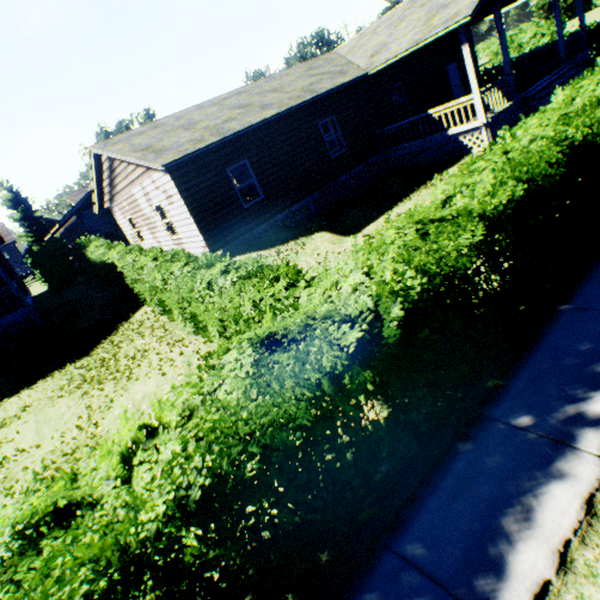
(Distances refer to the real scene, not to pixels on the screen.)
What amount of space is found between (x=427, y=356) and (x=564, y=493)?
155cm

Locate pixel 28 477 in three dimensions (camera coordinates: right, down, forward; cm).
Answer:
(-480, 312, 642)

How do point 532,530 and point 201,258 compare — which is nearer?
point 532,530

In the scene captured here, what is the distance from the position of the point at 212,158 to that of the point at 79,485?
12354 mm

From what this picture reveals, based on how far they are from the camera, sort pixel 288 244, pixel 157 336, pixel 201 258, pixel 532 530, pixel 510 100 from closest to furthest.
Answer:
pixel 532 530, pixel 201 258, pixel 157 336, pixel 288 244, pixel 510 100

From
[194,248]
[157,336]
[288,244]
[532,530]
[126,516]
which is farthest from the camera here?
[194,248]

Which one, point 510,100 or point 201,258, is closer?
point 201,258

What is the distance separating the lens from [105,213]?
2472cm

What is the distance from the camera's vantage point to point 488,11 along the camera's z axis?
623 inches

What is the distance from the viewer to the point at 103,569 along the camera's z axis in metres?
2.41

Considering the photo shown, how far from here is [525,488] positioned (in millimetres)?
3652

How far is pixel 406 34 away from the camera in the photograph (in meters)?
15.5

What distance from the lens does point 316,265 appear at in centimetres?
1116

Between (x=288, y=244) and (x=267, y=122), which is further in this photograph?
(x=267, y=122)

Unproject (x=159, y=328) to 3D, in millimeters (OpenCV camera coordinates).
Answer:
(-4147, 808, 10903)

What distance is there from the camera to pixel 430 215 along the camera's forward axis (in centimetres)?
539

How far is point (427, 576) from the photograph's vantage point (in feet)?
10.9

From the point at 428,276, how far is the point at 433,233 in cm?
52

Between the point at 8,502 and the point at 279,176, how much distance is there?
42.6 ft

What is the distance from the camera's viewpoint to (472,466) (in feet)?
13.2

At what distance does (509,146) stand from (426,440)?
184 inches

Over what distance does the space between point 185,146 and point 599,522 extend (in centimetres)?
1289

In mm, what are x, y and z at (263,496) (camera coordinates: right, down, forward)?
(-294, 1505, 2959)
